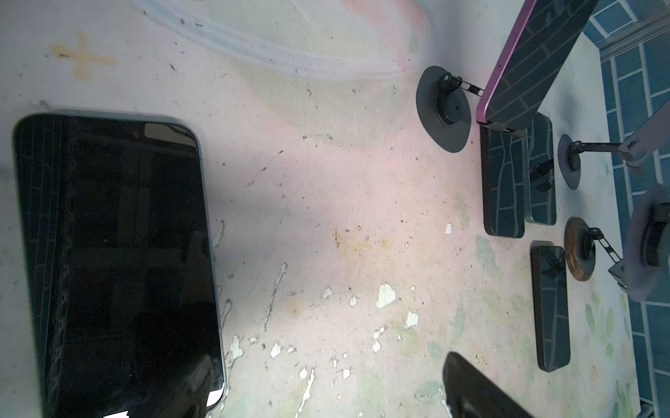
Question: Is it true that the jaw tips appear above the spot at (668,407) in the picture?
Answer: yes

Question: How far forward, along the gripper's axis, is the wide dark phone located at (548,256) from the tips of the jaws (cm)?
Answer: 19.5 centimeters

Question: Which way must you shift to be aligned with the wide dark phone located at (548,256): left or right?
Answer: right

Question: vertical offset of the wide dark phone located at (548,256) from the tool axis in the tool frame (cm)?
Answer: down: 8.0 centimeters

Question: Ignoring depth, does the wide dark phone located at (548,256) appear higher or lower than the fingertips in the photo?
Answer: higher

